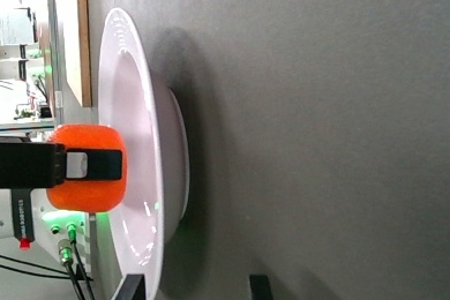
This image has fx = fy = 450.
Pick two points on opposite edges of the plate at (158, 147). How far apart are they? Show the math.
Real size ~ 16.0 cm
Edges: (131, 18), (158, 288)
Apparent size = sqrt((158 - 131)**2 + (288 - 18)**2) = 271 px
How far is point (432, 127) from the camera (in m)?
0.116
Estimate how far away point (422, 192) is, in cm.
12.0
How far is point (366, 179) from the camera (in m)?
0.140
